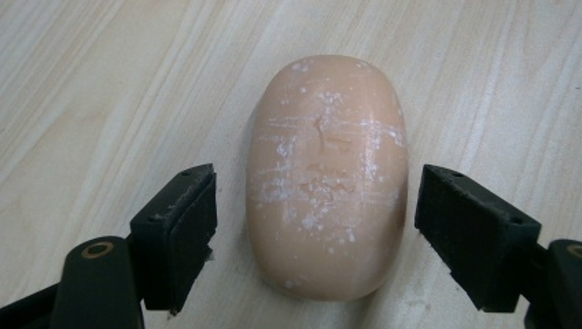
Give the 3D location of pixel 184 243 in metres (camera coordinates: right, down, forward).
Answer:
(-0.026, 0.019, 0.072)

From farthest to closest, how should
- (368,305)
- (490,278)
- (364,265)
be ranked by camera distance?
(368,305)
(364,265)
(490,278)

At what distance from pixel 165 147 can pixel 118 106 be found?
0.104 feet

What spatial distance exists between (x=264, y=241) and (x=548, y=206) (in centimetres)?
11.5

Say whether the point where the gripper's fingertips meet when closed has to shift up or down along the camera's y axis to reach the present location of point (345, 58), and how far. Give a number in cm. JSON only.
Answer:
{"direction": "up", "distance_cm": 4.9}

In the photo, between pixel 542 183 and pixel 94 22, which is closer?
pixel 542 183

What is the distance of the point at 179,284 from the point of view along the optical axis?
0.229 ft

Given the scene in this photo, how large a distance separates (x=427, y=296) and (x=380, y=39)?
0.113 meters

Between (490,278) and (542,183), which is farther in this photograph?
(542,183)

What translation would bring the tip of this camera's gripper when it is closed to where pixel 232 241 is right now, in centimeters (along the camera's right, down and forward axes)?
(-3.4, 2.5, 1.0)

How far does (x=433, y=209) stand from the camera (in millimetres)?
88

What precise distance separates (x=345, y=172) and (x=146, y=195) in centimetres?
8.7

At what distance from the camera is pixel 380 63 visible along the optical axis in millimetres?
136

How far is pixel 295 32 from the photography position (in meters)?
0.141

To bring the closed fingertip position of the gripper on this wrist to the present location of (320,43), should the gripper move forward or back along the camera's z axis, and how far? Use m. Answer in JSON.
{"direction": "forward", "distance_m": 0.026}

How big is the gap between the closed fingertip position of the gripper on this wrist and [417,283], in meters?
0.056

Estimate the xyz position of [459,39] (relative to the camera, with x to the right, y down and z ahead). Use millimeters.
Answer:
(77, -58, 136)

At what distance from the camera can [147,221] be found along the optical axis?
64mm

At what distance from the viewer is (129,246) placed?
0.216ft

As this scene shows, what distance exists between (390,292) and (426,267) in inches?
0.68

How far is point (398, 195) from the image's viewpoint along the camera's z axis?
10.0 cm

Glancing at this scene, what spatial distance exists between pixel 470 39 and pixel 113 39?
17.1cm

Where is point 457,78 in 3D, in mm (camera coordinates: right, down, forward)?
(74, -38, 132)

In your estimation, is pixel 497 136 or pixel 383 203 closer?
pixel 383 203

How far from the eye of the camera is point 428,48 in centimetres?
13.6

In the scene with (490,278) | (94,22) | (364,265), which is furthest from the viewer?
(94,22)

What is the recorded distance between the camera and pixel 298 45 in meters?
0.140
